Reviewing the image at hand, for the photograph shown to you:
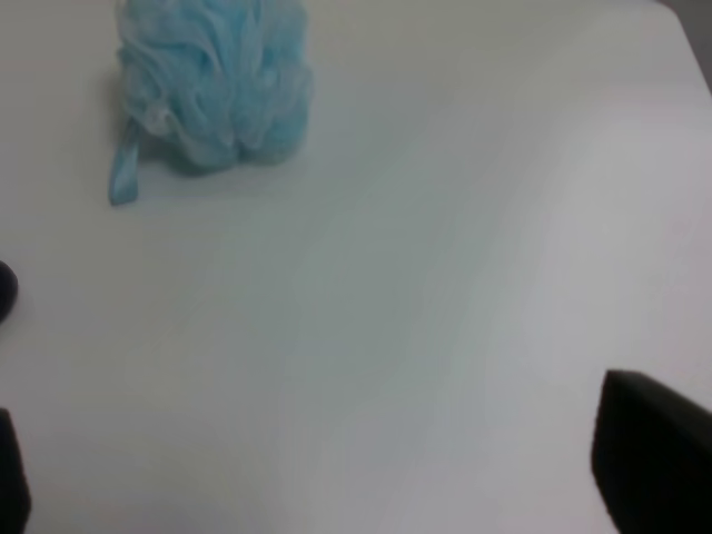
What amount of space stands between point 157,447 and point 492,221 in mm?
248

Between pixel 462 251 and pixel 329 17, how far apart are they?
0.249 meters

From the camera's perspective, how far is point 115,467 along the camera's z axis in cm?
35.4

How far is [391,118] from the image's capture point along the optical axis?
0.499 meters

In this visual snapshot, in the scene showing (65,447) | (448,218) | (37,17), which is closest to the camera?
(65,447)

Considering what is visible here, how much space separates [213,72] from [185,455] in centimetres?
21.4

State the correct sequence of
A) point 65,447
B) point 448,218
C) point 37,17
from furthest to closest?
point 37,17, point 448,218, point 65,447

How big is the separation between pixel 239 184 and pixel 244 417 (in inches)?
6.56

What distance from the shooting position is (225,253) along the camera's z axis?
16.87 inches

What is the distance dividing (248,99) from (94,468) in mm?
223

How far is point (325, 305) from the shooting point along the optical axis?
411 millimetres

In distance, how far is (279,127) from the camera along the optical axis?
43.5 cm

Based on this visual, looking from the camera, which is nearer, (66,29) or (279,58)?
(279,58)

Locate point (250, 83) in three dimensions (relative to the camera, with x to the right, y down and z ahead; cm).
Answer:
(-6.6, -11.6, 40.5)

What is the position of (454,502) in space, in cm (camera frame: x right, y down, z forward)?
(4.7, 11.3, 35.0)

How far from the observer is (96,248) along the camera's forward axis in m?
0.428

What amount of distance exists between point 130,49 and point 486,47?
0.279 meters

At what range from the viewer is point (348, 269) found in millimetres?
425

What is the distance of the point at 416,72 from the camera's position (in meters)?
0.527

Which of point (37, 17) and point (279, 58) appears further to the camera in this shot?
point (37, 17)

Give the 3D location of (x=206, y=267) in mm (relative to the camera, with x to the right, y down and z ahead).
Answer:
(-97, -8, 422)

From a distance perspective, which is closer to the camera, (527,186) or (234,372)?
(234,372)

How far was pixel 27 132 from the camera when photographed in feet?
1.570
